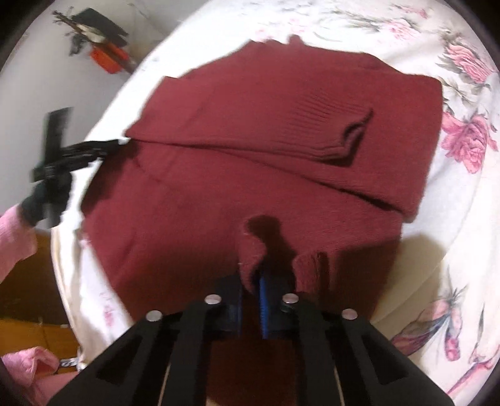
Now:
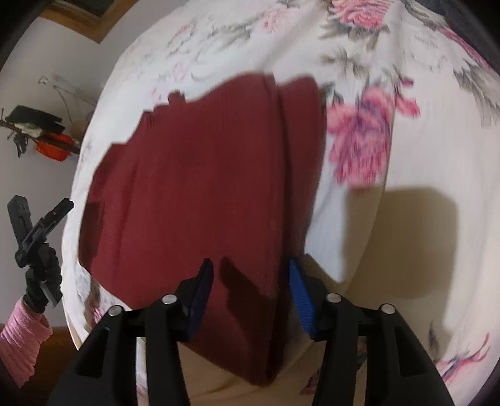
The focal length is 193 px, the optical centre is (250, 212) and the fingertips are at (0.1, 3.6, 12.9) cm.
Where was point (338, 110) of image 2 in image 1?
[450, 119]
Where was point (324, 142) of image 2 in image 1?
[438, 134]
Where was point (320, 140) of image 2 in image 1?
[437, 131]
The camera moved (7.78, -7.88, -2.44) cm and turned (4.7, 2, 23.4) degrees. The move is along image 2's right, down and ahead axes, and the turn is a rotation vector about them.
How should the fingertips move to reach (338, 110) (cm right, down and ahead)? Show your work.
Match in image 1: (450, 119)
Lens distortion: too large to triangulate
Depth by eye ≈ 13.6 cm
Right of the camera ≈ 7.6 cm
Down from the camera ≈ -8.8 cm
Offset = (right, down, depth) - fingertips = (7.6, -8.8, 13.6) - (0.1, 3.6, 12.9) = (7.5, -12.4, 0.7) cm
Between the fingers? no
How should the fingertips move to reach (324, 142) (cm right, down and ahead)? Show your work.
Match in image 1: (438, 134)
Lens distortion: too large to triangulate
Depth by eye ≈ 14.3 cm
Right of the camera ≈ 6.0 cm
Down from the camera ≈ -5.8 cm
Offset = (right, down, depth) - fingertips = (6.0, -5.8, 14.3) - (0.1, 3.6, 12.9) = (5.9, -9.4, 1.4) cm
Between the fingers? no
